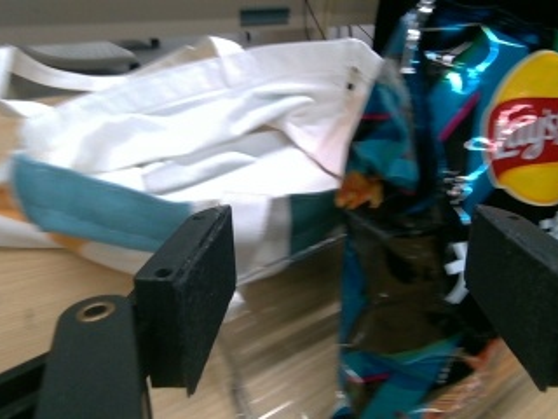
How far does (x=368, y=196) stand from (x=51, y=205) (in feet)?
0.493

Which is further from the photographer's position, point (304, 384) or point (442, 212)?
point (304, 384)

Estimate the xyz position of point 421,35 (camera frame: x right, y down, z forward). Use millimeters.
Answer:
(54, -66, 139)

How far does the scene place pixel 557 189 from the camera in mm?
151

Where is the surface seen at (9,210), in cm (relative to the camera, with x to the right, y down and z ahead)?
(-18.8, 0.1, 28.0)

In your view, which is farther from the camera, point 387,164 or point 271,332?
point 271,332

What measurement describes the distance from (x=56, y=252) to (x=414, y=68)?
0.274 metres

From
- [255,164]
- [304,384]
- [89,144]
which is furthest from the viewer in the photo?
[255,164]

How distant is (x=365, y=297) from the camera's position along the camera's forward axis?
15.8 centimetres

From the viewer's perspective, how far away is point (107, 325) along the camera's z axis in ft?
0.209

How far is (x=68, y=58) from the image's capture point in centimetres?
159.4

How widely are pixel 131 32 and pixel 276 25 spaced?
0.530 m

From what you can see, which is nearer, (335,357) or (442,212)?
(442,212)

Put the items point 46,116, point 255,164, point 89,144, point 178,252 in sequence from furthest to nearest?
point 255,164 → point 89,144 → point 46,116 → point 178,252

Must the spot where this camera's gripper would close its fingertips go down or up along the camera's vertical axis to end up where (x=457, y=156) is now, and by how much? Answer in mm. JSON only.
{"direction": "up", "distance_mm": 27}

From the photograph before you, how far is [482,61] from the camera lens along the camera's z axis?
136mm

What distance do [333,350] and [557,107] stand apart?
0.595ft

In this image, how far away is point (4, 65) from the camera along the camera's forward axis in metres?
0.334

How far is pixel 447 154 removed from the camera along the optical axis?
138 millimetres

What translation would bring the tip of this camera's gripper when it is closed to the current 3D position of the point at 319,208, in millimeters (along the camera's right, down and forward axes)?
(2, -7, 88)

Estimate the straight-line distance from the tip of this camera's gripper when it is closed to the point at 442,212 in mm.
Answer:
49

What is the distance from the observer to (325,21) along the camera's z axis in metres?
1.556

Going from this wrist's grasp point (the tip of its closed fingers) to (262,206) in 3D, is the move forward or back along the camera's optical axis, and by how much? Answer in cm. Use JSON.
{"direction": "forward", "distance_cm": 6.6}

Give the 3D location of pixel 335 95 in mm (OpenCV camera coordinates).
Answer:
(58, -116, 379)

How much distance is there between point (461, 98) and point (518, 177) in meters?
0.041

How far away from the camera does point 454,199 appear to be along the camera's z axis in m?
0.138

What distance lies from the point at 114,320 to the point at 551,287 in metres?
0.078
